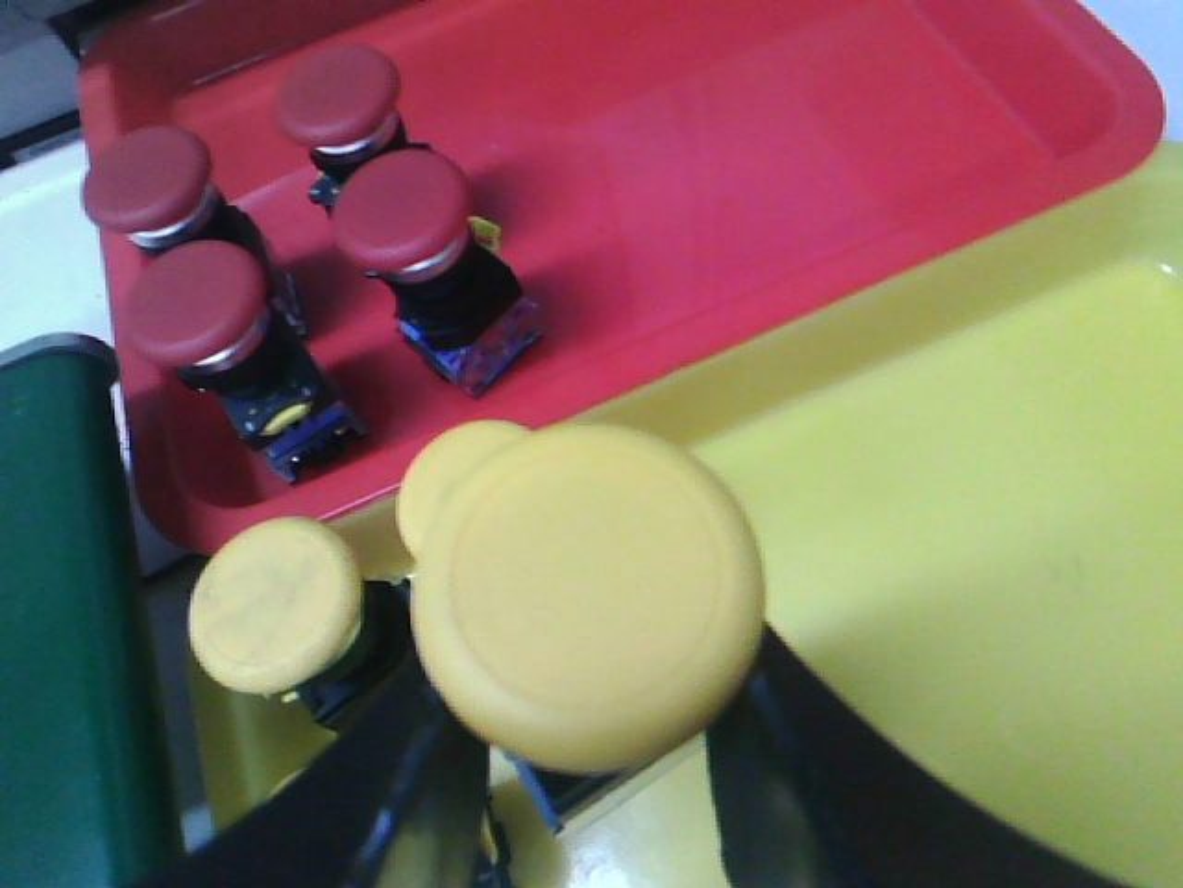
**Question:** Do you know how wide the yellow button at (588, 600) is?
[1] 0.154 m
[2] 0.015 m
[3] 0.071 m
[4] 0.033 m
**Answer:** 4

